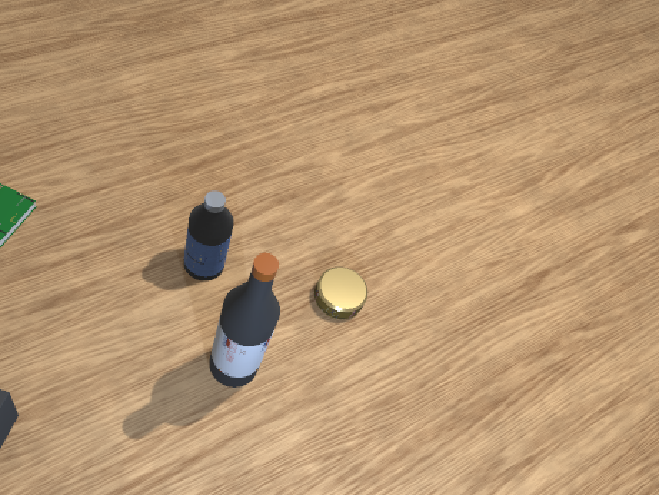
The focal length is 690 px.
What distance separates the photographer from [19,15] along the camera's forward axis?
132.3 cm

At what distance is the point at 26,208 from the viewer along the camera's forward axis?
42.64 inches

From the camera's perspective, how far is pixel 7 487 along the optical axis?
875mm

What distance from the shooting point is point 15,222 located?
1.064 meters

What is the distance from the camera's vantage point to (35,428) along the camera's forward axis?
0.922 m

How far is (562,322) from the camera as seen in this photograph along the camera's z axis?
1.244 metres

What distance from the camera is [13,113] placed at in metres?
1.195

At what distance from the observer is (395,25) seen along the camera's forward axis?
1.583m

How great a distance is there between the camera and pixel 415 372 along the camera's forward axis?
111.6 centimetres

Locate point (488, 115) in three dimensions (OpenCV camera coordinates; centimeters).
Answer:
(33.9, -28.2, 149.4)

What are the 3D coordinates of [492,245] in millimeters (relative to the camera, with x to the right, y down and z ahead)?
(304, -3, 1301)
